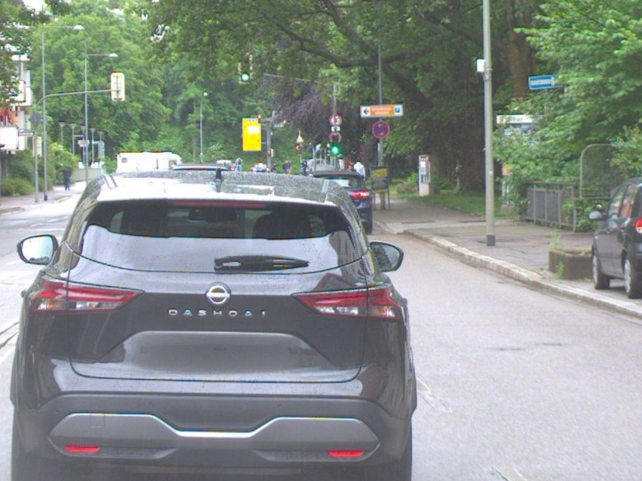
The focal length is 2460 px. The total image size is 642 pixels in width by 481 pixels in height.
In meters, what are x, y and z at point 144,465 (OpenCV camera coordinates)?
(-0.73, 0.92, 10.09)

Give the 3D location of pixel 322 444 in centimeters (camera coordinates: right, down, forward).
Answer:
(1, 84, 1015)

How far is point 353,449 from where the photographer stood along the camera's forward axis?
10.1 metres

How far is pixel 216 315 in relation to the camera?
10.1m

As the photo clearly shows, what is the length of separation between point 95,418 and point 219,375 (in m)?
0.54

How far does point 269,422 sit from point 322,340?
399mm

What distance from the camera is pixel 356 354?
1018 cm

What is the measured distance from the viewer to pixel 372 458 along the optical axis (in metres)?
10.1

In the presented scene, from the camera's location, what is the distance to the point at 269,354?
10155mm

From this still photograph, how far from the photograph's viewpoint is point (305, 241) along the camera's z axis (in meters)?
10.3

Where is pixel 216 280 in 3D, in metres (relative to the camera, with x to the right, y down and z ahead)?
(-0.43, 0.17, 10.15)

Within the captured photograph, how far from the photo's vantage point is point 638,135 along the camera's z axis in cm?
4497

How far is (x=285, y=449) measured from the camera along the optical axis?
10.2 metres

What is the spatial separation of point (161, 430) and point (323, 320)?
809 millimetres

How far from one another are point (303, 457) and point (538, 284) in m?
23.3

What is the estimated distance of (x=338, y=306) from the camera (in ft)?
34.0
